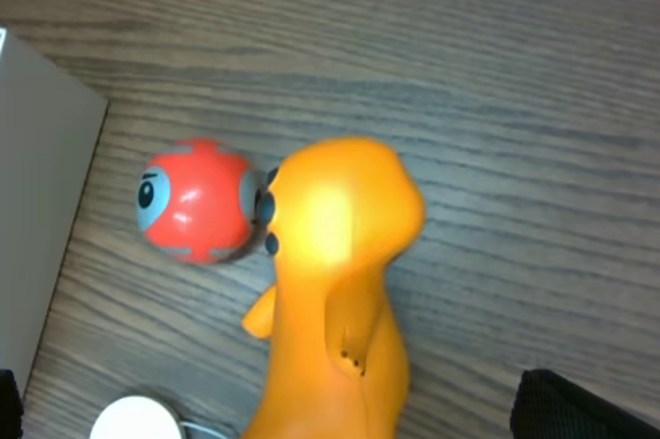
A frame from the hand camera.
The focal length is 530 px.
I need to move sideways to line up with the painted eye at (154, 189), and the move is 4.6 centimetres left.
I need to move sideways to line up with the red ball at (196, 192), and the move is 2.8 centimetres left.
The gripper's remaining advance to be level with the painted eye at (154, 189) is 14.0 centimetres.
